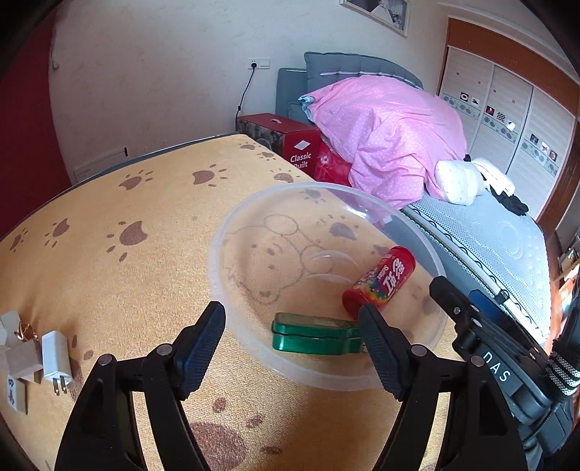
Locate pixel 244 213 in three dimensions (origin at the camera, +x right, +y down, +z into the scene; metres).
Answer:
(-0.044, -0.032, 0.212)

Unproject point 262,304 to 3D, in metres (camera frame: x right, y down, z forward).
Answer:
(-0.023, 0.050, 0.184)

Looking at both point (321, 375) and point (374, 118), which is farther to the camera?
point (374, 118)

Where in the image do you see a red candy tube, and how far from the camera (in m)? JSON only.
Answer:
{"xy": [381, 283], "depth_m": 0.174}

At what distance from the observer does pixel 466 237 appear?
0.822 meters

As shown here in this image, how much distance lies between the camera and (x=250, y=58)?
1.079 m

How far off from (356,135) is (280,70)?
0.828 metres

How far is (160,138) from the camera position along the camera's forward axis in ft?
3.702

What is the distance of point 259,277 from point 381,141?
1.003m

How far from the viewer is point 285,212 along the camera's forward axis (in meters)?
0.272

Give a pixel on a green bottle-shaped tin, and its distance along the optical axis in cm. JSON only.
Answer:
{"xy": [315, 333], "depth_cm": 14.1}

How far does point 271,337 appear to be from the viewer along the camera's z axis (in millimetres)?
164

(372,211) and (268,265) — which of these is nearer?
(268,265)

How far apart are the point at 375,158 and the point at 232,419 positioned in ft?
3.654

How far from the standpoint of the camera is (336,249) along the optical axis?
0.238 m

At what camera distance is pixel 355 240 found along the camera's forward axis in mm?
251

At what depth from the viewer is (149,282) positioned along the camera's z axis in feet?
0.589

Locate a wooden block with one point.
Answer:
(25, 362)

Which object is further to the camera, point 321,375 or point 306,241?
point 306,241

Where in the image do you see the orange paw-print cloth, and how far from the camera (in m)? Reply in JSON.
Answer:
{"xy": [145, 290], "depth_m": 0.174}

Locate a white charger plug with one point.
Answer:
(54, 355)

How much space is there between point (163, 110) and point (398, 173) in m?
1.381

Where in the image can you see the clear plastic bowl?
(232, 225)
